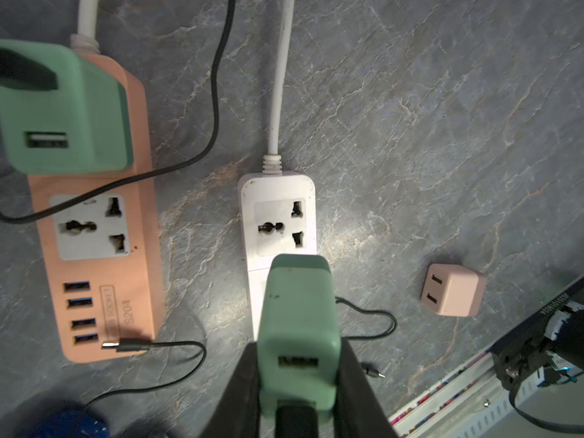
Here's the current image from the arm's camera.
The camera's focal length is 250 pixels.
Depth to the pink power strip at column 96, row 243, please. I need it in centimeters. Around 13.4 centimeters.
What distance is the white power strip at column 277, row 212 from the camera at (centimeters)? Around 15.7 centimeters.
Depth estimate for pixel column 0, row 421, please. I need it in centimeters. Around 16.9 centimeters.
Could you tell me how far apart pixel column 193, row 398 and the white power strip at column 277, row 212 really are (centimeters)? Around 16.7 centimeters.
Is the gap between the camera and pixel column 45, row 192 smaller than 30 centimeters? Answer yes or no. Yes.
